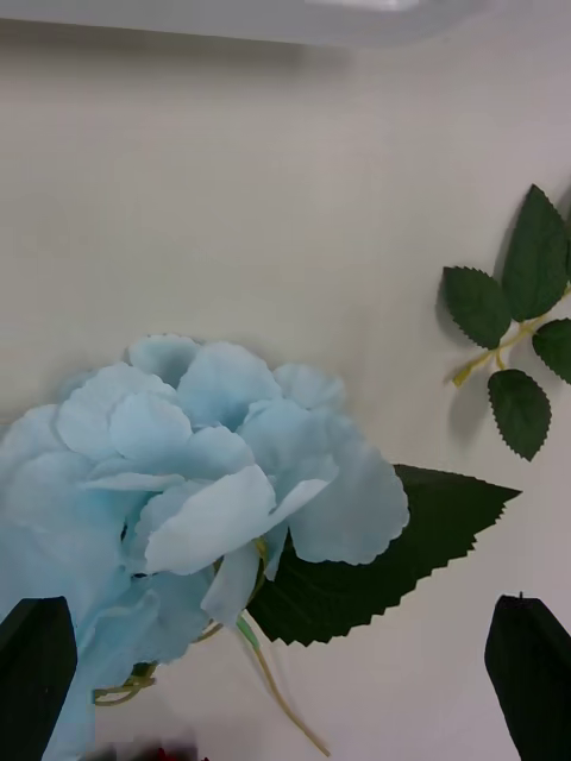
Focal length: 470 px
How wide must the gripper open to fit around the dark leaf at pixel 481,307 (centimetres)? Just the number.
2.6
Does the stem at pixel 264,664 or the dark leaf at pixel 481,307 sit farther from the camera?
stem
